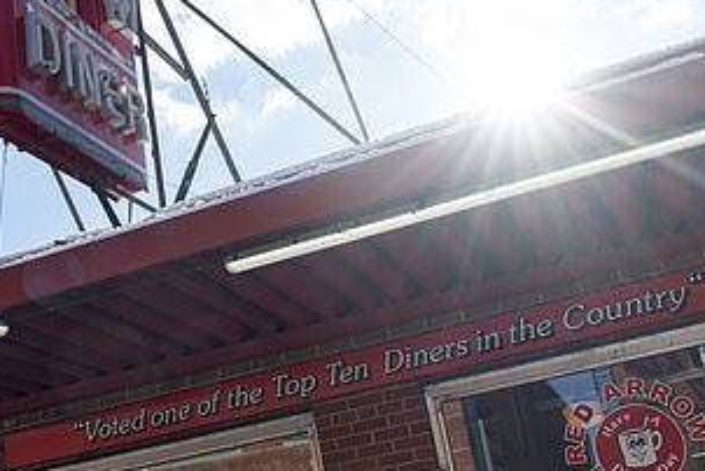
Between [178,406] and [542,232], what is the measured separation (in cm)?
314

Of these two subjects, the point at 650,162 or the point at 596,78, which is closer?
the point at 650,162

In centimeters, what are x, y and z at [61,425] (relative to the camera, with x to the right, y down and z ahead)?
(-238, 157, 800)

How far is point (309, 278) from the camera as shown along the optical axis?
6.49m

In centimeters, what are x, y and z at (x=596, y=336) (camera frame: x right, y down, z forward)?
(160, 67, 693)

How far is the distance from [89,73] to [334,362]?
147 inches

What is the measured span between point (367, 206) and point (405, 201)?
0.24 meters

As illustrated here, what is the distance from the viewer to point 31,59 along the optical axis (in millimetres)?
8115

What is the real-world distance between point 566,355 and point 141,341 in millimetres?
2972

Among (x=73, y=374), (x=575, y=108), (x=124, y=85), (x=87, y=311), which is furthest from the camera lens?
(x=124, y=85)

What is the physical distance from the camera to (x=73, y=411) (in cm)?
801

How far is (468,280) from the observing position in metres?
7.03

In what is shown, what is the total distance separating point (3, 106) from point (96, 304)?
2.51m

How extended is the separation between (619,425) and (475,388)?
95 centimetres

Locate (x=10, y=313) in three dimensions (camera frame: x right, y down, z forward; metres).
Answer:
(-2.14, 0.50, 6.06)

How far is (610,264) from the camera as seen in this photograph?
698cm

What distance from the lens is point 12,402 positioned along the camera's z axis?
8084 mm

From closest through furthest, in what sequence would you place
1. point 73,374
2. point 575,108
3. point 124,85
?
point 575,108, point 73,374, point 124,85

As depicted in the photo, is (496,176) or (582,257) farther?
(582,257)

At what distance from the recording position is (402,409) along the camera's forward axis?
7.20 metres

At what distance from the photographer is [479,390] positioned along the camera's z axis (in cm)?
710

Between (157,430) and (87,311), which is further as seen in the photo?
(157,430)

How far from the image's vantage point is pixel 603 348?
22.7 feet
